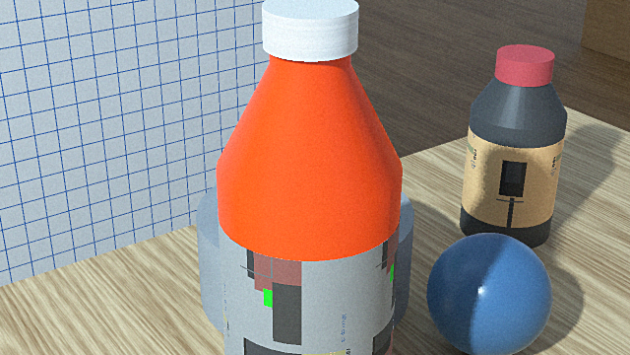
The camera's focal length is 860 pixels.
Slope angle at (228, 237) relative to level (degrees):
89°
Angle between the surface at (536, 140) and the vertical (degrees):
0°
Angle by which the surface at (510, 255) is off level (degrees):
22°
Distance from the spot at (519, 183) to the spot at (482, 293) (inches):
4 inches
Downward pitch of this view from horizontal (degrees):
27°
